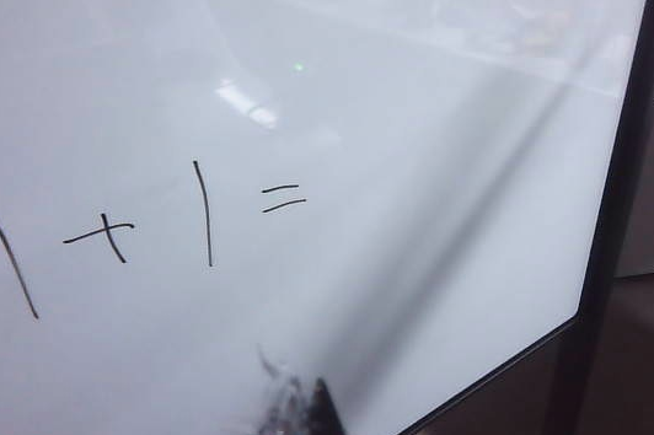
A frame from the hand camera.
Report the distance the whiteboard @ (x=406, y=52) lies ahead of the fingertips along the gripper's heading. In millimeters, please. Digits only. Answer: 288
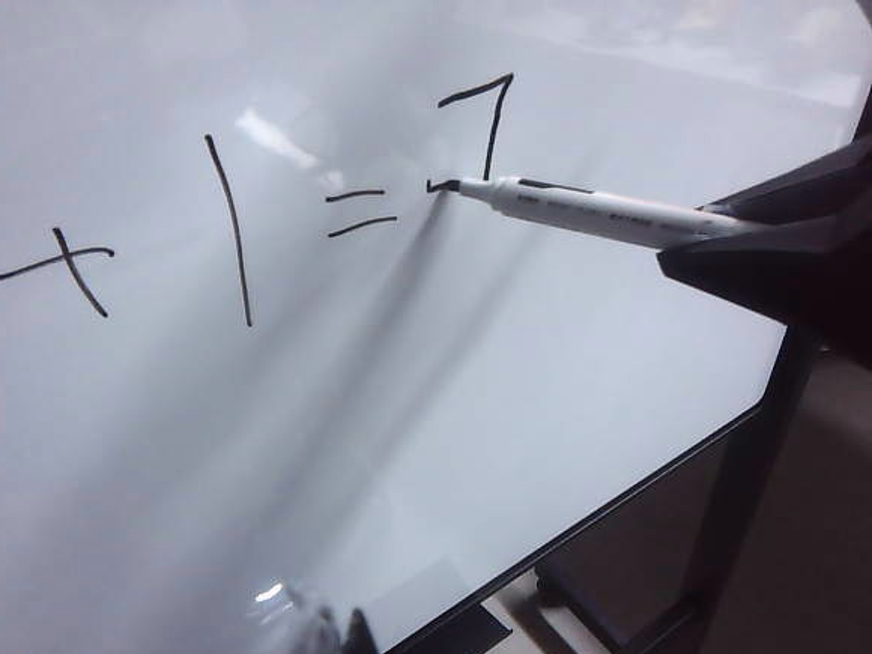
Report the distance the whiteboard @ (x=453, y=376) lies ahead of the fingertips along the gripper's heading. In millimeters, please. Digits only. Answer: 229
